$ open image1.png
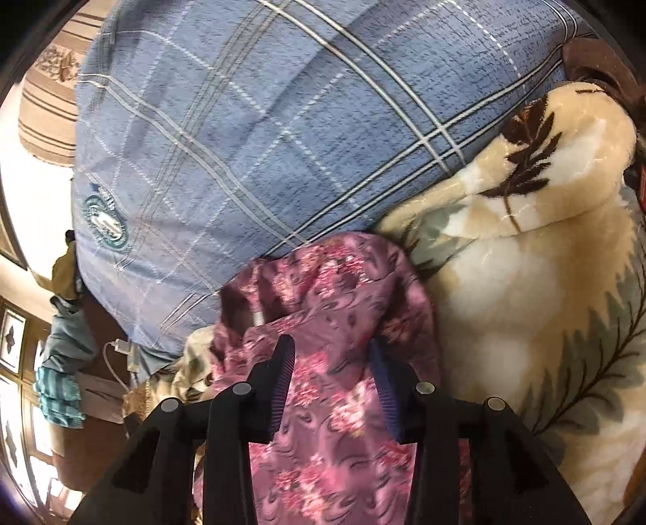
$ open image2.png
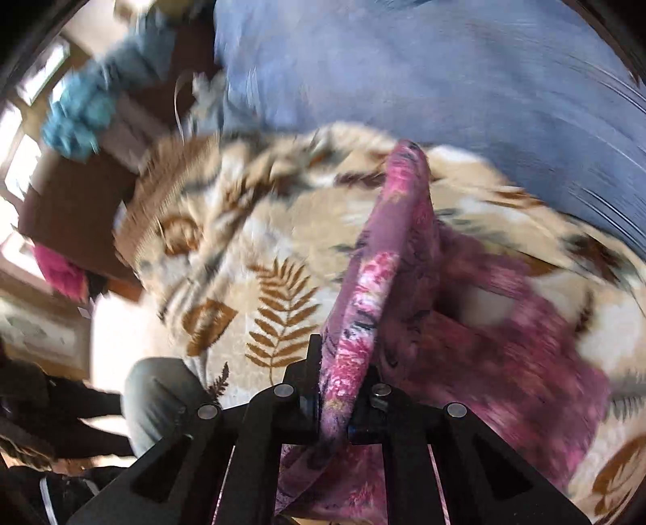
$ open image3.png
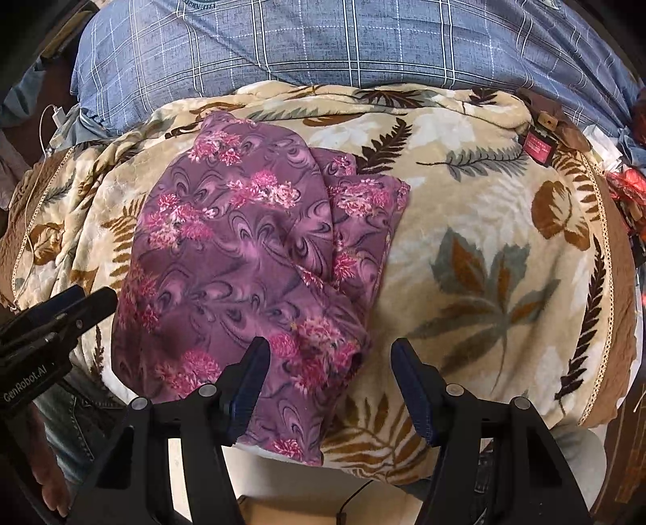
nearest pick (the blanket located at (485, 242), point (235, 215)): point (235, 215)
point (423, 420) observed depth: 0.069 meters
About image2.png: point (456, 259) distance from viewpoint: 0.238 meters
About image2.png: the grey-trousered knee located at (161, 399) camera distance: 0.286 meters
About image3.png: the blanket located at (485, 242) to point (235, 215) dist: 0.223 meters
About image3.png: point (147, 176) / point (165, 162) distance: 0.036 meters
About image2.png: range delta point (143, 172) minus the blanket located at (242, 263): 0.100 meters
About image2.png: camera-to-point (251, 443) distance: 0.054 meters
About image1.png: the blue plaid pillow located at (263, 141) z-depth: 0.166 meters
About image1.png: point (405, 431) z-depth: 0.063 meters
